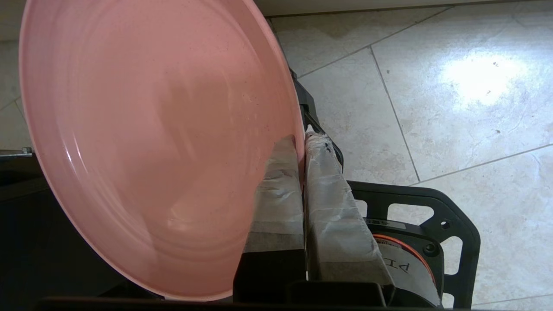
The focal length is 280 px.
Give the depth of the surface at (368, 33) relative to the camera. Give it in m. 0.583
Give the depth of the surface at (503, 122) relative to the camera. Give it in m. 0.547
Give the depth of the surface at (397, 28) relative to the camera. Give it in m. 0.561
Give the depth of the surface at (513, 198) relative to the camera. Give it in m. 0.572
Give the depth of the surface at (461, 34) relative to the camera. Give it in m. 0.532
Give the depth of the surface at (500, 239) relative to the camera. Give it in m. 0.597
